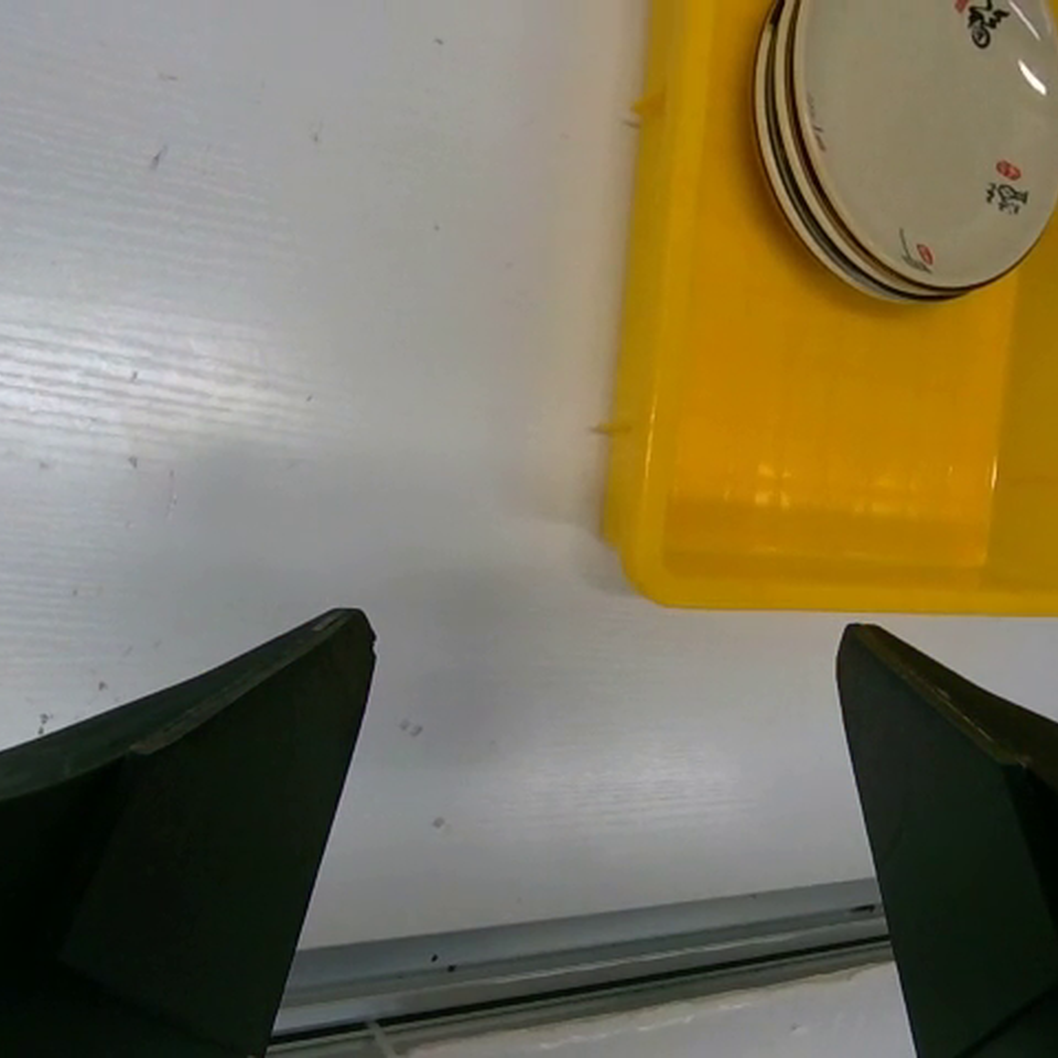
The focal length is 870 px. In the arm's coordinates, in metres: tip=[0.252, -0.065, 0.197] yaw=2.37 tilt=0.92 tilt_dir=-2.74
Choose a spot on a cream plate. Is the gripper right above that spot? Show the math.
Cream plate: pixel (931, 100)
Going straight down, the gripper lands at: (388, 556)
Offset right in the image ≈ 0.220 m
Offset up in the image ≈ 0.192 m
Image right, in the arm's axes = (cos(yaw), sin(yaw)) = (cos(2.37), sin(2.37)) = (-0.717, 0.697)
Image up, in the arm's axes = (-sin(yaw), cos(yaw)) = (-0.697, -0.717)
Move = offset right · image right + offset up · image up = 0.220 · (-0.717, 0.697) + 0.192 · (-0.697, -0.717) = (-0.292, 0.016) m
Target = tip + move = (0.252, -0.065) + (-0.292, 0.016) = (-0.040, -0.049) m
Length of the move = √((-0.292)² + 0.016²) = 0.292 m
Lined up (within 0.02 m)? 0.292 ≥ 0.02, so no
